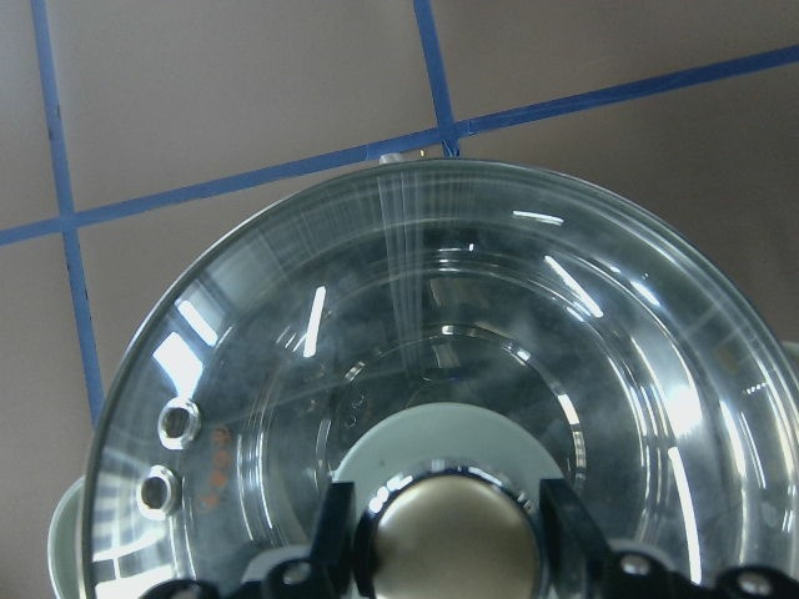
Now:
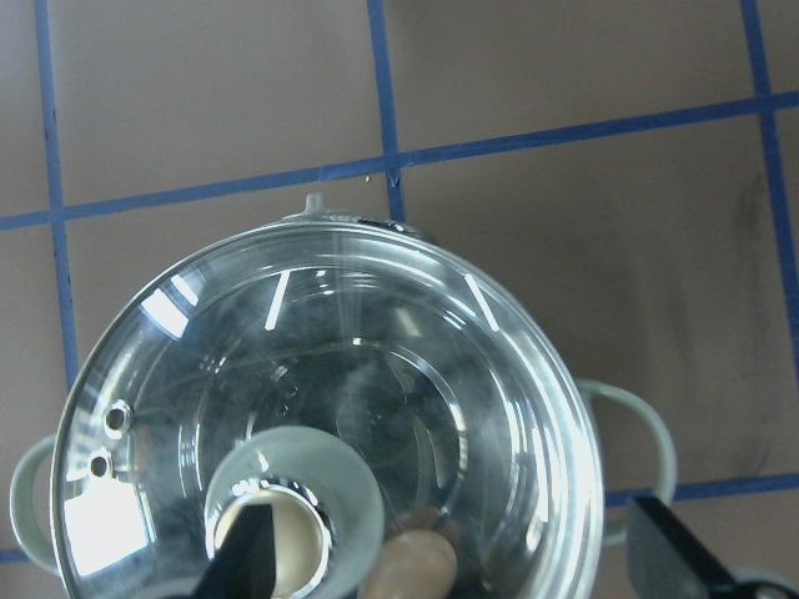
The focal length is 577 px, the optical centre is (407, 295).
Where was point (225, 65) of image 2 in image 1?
[250, 42]
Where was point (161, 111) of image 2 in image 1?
[181, 98]
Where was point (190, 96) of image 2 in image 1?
[213, 79]
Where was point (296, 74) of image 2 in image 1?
[331, 46]
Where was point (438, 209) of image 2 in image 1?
hidden
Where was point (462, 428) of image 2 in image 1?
[575, 421]
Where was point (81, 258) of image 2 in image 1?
[99, 269]
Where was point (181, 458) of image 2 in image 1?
[253, 483]
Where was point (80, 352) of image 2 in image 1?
[104, 377]
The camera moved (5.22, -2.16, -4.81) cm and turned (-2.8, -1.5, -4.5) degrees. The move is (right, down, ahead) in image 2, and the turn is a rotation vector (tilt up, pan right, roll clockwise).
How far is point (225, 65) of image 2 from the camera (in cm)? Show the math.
Same point in image 1: (250, 42)
Lens distortion: small
Corrected for the turn = (250, 42) rotated by (2.8, 1.5, 4.5) degrees = (284, -2)
Disparity in y = -2 - 65 = -67 px
Pixels from centre = -2 - 295 = -297 px
Depth = (focal length · move down - pixels from centre · move ahead) / disparity = (577 · (-2.16) - (-297) · (-4.81)) / (-67) = (-1246.32 - 1428.57) / (-67) = -2674.89 / (-67) = 39.9 cm
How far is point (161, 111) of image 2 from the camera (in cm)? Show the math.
Same point in image 1: (181, 98)
Lens distortion: small
Corrected for the turn = (181, 98) rotated by (2.8, 1.5, 4.5) degrees = (212, 51)
Disparity in y = 51 - 111 = -60 px
Pixels from centre = 51 - 295 = -244 px
Depth = (focal length · move down - pixels from centre · move ahead) / disparity = (577 · (-2.16) - (-244) · (-4.81)) / (-60) = (-1246.32 - 1173.64) / (-60) = -2419.96 / (-60) = 40.3 cm
